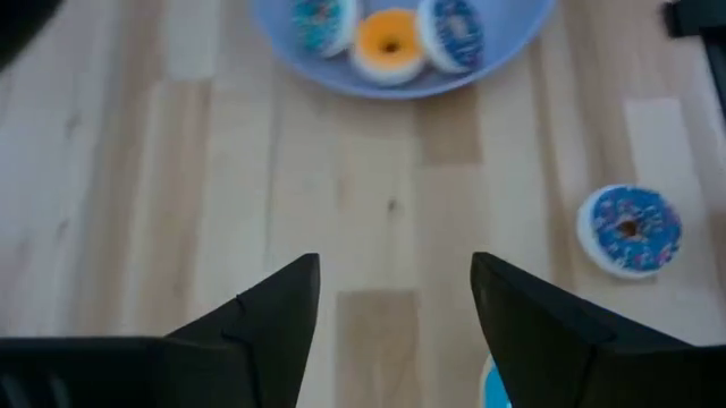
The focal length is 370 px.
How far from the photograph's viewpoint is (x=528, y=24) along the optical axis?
215 mm

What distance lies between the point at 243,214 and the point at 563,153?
0.196 m

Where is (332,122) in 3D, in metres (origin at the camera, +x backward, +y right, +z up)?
(-0.236, -0.021, 0.055)

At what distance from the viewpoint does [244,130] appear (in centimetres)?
24.1

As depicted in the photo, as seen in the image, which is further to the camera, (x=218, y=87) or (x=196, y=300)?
(x=218, y=87)

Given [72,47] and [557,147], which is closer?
[557,147]

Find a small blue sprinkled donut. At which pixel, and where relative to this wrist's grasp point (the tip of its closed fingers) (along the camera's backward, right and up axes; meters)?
[630, 230], offset (-0.077, 0.125, 0.008)

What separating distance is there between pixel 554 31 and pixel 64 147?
13.35 inches

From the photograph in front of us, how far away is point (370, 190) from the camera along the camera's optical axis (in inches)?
8.77

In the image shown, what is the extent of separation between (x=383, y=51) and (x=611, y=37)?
14.7cm

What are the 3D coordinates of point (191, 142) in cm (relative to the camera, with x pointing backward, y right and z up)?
(-24.3, -11.6, 4.4)

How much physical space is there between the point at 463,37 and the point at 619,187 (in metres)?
0.118

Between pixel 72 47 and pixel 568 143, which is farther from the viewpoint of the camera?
pixel 72 47

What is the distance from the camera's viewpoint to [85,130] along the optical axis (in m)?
0.252

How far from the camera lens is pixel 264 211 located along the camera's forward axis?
8.90 inches

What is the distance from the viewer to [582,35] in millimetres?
234

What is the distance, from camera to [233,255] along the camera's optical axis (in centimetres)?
22.1

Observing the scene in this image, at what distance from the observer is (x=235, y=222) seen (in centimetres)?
22.6
